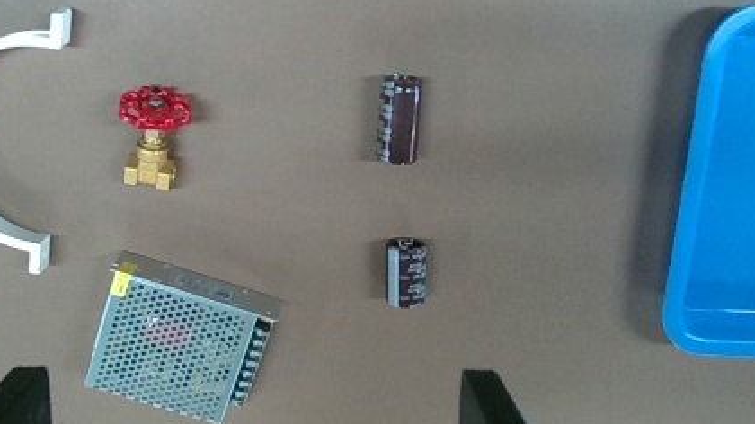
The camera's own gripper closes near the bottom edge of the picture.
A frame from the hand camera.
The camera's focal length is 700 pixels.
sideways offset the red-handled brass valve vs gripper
90 millimetres to the left
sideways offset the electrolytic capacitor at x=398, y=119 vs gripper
80 millimetres to the right
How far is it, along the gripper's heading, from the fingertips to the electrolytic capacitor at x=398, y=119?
around 335 millimetres
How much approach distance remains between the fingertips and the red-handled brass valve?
around 327 millimetres
